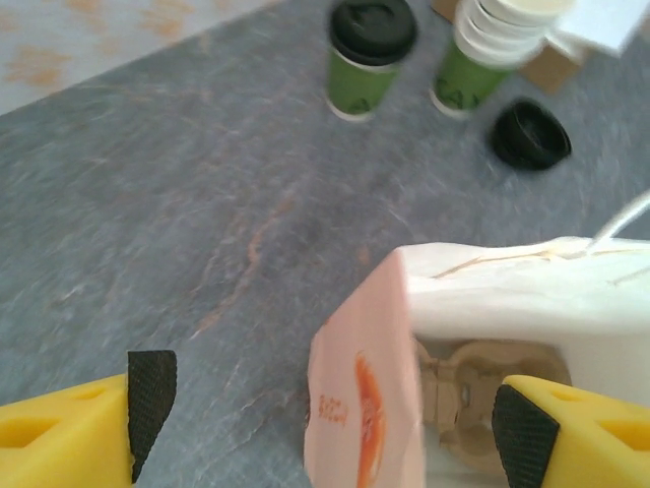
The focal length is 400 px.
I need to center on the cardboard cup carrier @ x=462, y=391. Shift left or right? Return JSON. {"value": "right"}
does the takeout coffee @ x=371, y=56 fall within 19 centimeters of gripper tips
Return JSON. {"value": false}
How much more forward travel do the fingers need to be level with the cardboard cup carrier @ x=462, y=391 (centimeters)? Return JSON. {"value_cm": 19.2}
